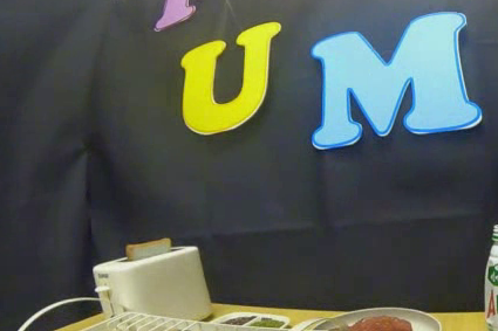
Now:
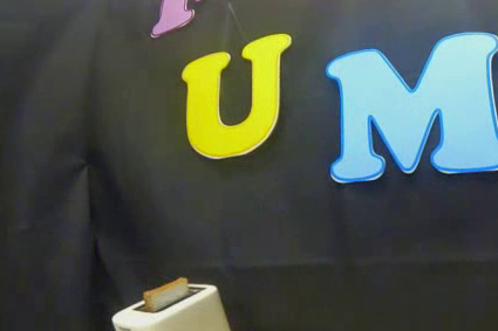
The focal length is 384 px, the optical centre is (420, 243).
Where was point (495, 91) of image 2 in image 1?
[462, 60]
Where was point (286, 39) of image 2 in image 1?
[276, 26]
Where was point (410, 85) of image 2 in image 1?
[386, 60]
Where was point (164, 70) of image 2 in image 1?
[165, 59]
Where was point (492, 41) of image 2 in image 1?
[460, 18]
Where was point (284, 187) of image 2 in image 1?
[269, 158]
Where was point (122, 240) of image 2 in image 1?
[114, 218]
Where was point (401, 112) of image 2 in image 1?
[377, 83]
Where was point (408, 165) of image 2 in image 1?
[383, 129]
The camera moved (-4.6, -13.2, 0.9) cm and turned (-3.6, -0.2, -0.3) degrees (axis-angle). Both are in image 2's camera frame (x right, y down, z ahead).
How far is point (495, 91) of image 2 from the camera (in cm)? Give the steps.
Match in image 1: (462, 60)
Lens distortion: too large to triangulate
Depth: about 62.0 cm
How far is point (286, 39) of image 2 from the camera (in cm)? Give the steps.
Match in image 1: (276, 26)
Lens distortion: too large to triangulate
Depth: about 68.7 cm
